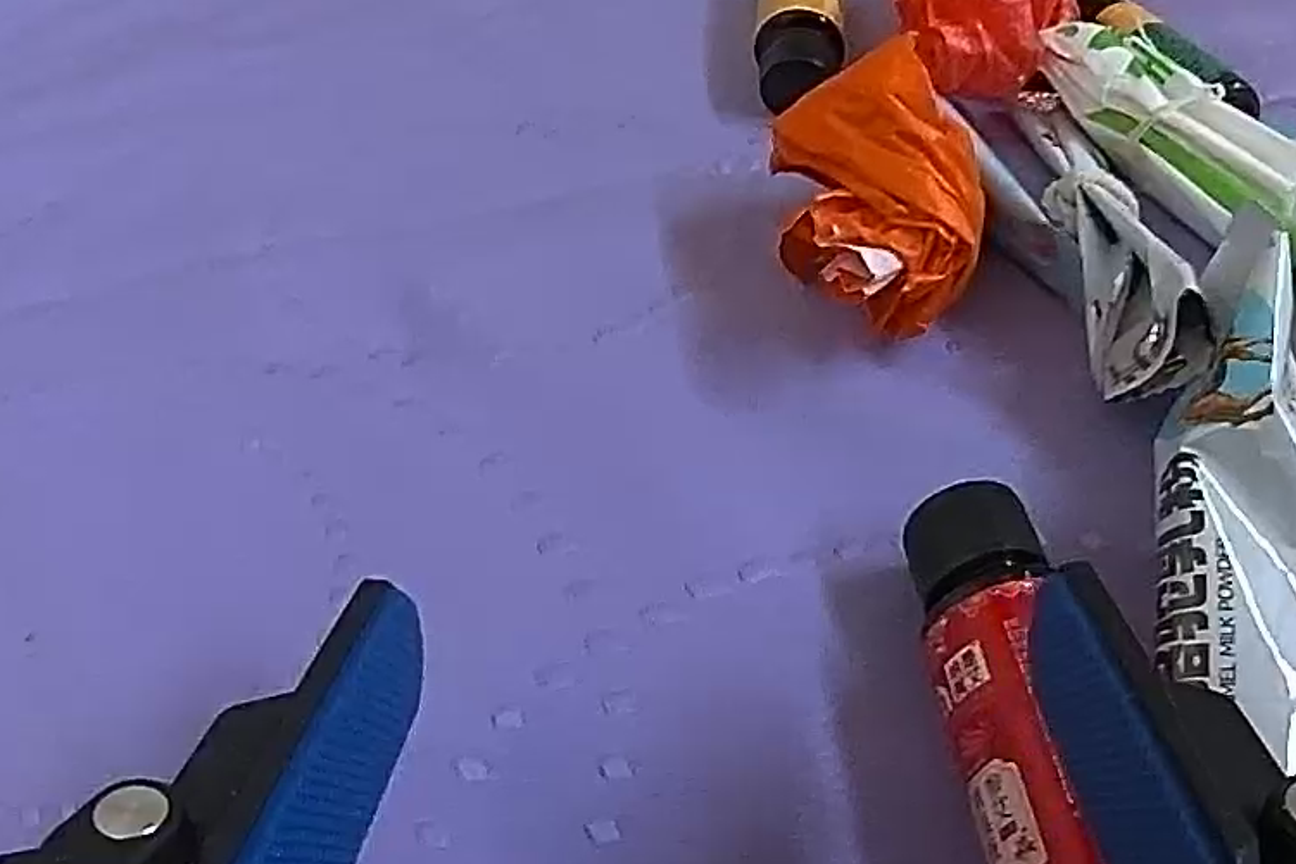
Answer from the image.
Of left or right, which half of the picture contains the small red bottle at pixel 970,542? right
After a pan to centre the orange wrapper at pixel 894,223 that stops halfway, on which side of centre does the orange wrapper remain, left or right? right
